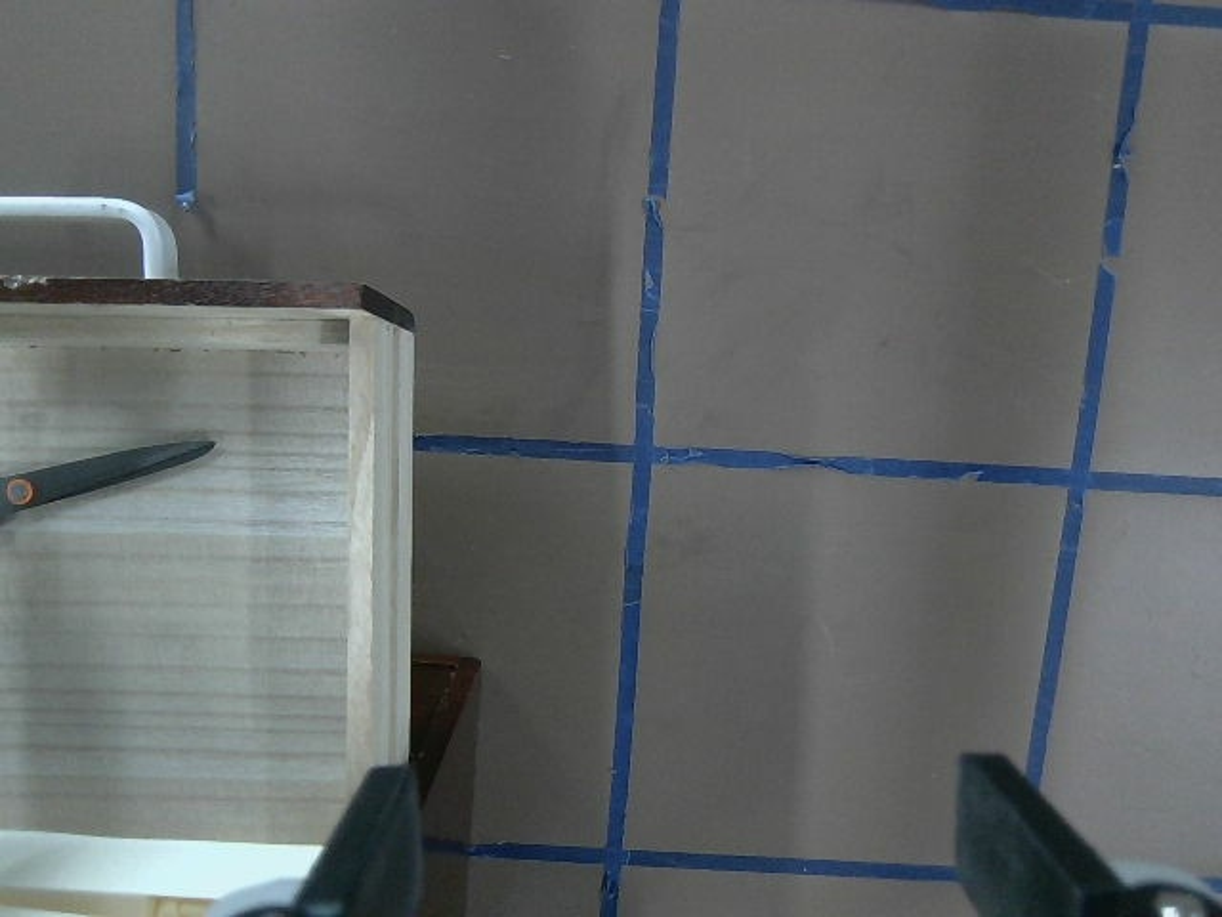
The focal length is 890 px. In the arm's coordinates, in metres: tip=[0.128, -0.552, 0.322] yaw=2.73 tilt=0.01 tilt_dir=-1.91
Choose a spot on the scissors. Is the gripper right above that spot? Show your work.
Scissors: at (35, 488)
Going straight down, the gripper lands at: (639, 505)
Error right in the picture ≈ -0.255 m
Error up in the picture ≈ 0.031 m
Picture right, in the arm's axes = (cos(yaw), sin(yaw)) = (cos(2.73), sin(2.73)) = (-0.916, 0.400)
Picture up, in the arm's axes = (-sin(yaw), cos(yaw)) = (-0.400, -0.916)
Move = error right × picture right + error up × picture up = -0.255 × (-0.916, 0.400) + 0.031 × (-0.400, -0.916) = (0.221, -0.130) m
Goal = tip + move = (0.128, -0.552) + (0.221, -0.130) = (0.349, -0.682) m
Distance to move = √(0.221² + (-0.130)²) = 0.256 m
Lined up (within 0.02 m)? 0.256 ≥ 0.02, so no
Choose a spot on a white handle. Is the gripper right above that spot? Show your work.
White handle: at (27, 209)
Going straight down, the gripper lands at: (639, 505)
Error right in the picture ≈ -0.227 m
Error up in the picture ≈ 0.139 m
Picture right, in the arm's axes = (cos(yaw), sin(yaw)) = (cos(2.73), sin(2.73)) = (-0.916, 0.400)
Picture up, in the arm's axes = (-sin(yaw), cos(yaw)) = (-0.400, -0.916)
Move = error right × picture right + error up × picture up = -0.227 × (-0.916, 0.400) + 0.139 × (-0.400, -0.916) = (0.152, -0.218) m
Goal = tip + move = (0.128, -0.552) + (0.152, -0.218) = (0.280, -0.770) m
Distance to move = √(0.152² + (-0.218)²) = 0.266 m
Lined up (within 0.02 m)? 0.266 ≥ 0.02, so no
